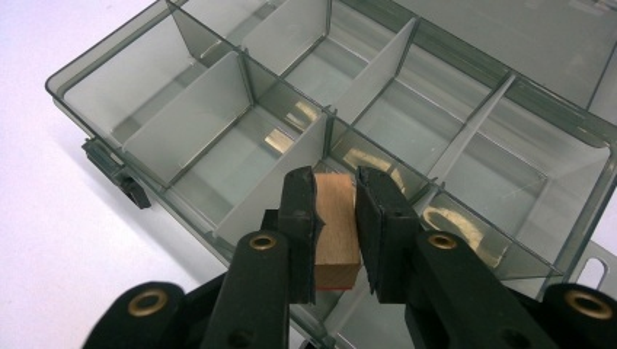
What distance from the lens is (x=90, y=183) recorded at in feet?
0.506

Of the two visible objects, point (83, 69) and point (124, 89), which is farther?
point (124, 89)

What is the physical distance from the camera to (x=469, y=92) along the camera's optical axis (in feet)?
0.522

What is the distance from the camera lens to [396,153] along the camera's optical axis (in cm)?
16.0

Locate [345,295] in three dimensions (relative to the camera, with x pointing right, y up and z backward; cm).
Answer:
(1.5, -4.8, -12.4)

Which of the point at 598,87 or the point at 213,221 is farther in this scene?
the point at 598,87

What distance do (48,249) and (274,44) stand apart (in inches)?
5.55

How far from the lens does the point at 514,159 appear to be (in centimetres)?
15.8

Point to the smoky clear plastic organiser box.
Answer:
[88, 87]

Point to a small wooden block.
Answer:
[335,231]

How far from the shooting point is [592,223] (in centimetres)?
10.7

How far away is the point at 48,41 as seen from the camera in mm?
187

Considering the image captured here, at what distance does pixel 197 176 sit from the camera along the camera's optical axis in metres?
0.155

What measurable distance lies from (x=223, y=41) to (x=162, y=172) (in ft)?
0.210

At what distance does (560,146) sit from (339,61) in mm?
117

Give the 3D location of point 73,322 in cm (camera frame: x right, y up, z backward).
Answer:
(-9.8, -6.2, -13.1)

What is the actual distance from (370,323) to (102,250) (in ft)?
0.402

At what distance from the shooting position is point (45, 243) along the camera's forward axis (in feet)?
0.470
